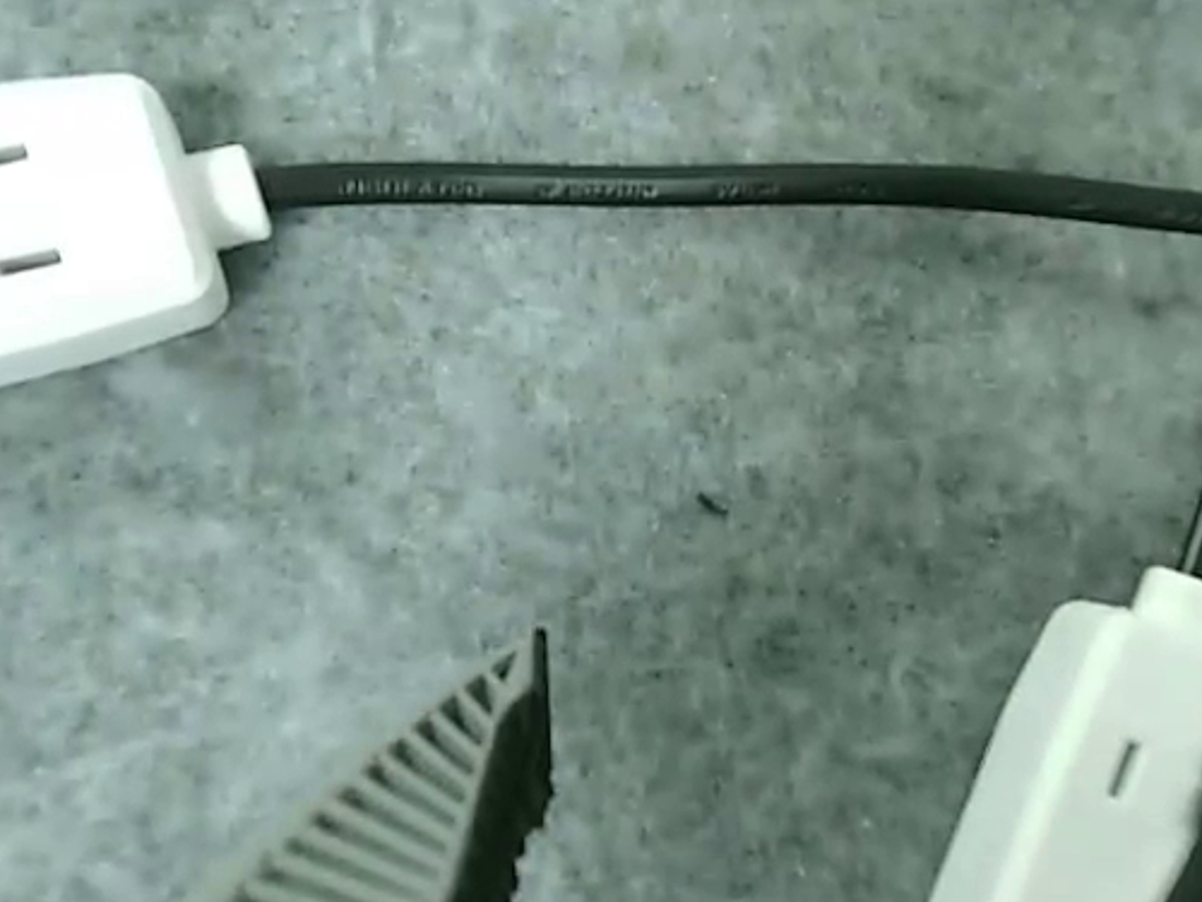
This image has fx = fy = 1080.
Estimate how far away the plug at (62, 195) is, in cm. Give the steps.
Physical size ≈ 3.2 cm
Edges: (42, 80), (91, 362)
Size in the image = sqrt((91 - 42)^2 + (362 - 80)^2) = 286 px
Distance from the camera = focal length * physical size / size in the image = 1080 * 3.2 / 286 = 12.1 cm
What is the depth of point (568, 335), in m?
0.147
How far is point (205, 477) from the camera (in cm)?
14.1
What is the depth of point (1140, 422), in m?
0.154
